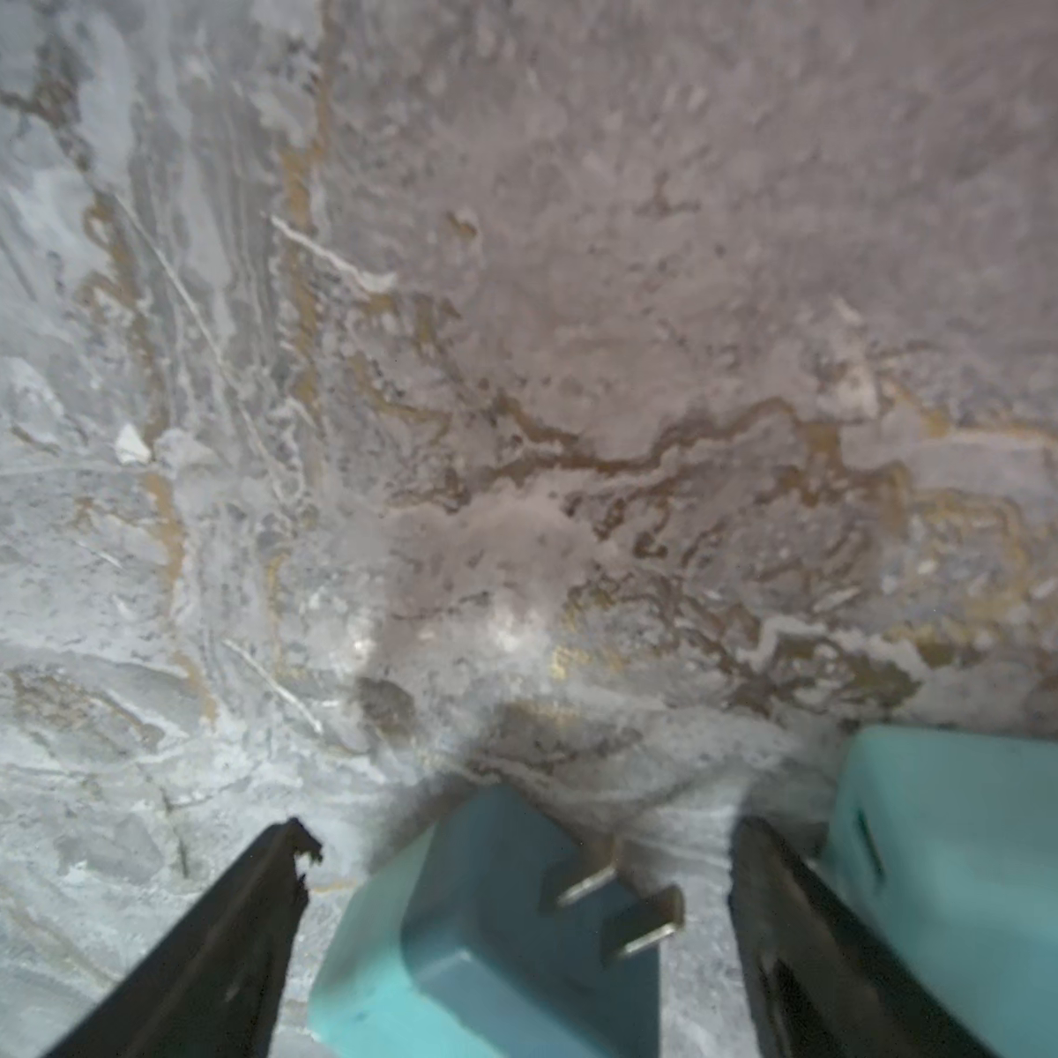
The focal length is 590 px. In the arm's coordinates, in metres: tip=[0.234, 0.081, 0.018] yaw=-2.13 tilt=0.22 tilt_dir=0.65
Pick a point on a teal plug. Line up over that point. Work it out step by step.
Teal plug: at (492, 953)
Where the gripper would land: (530, 861)
Error right in the image: about -0.002 m
Error up in the image: about 0.002 m
Image right, in the arm's axes = (cos(yaw), sin(yaw)) = (cos(-2.13), sin(-2.13)) = (-0.531, -0.848)
Image up, in the arm's axes = (-sin(yaw), cos(yaw)) = (0.848, -0.531)
Move = error right * image right + error up * image up = -0.002 * (-0.531, -0.848) + 0.002 * (0.848, -0.531) = (0.003, 0.001) m
New position = tip + move = (0.234, 0.081) + (0.003, 0.001) = (0.237, 0.082) m
Length of the move = sqrt(0.003^2 + 0.001^2) = 0.003 m
Lined up before moving (within 0.02 m)? 0.003 < 0.02, so yes
